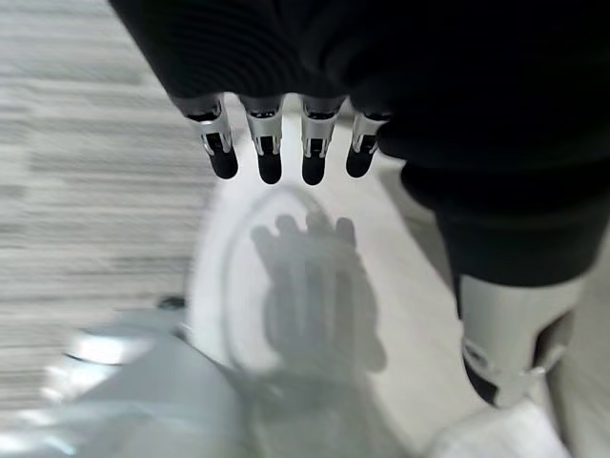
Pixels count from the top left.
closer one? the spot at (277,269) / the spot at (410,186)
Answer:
the spot at (410,186)
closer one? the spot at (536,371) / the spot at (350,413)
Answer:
the spot at (536,371)
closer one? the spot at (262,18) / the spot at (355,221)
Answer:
the spot at (262,18)
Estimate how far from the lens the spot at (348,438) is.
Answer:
about 167 mm
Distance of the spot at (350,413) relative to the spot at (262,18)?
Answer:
about 180 mm
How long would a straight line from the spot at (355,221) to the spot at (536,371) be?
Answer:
about 119 mm
